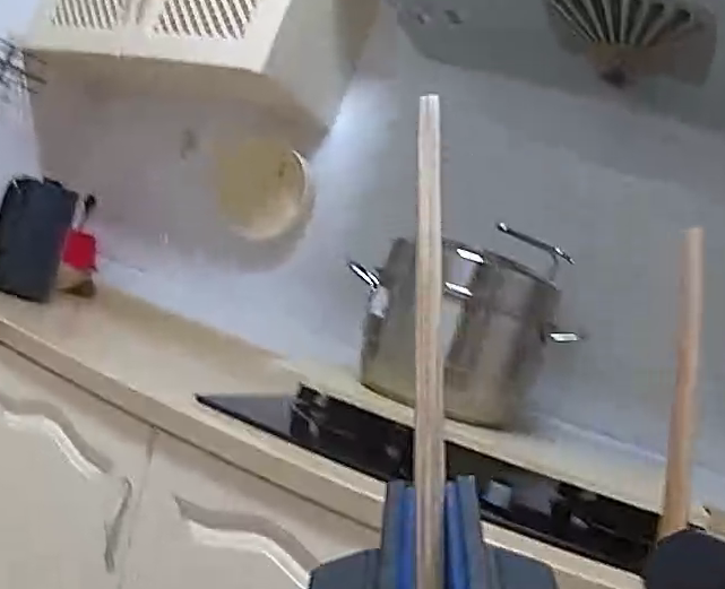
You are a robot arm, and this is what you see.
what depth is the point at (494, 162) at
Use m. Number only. 1.37
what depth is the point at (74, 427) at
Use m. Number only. 0.94
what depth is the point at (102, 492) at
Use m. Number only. 0.91
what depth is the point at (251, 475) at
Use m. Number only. 0.83
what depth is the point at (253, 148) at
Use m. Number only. 1.55
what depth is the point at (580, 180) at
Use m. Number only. 1.30
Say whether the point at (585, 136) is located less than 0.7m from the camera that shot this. No
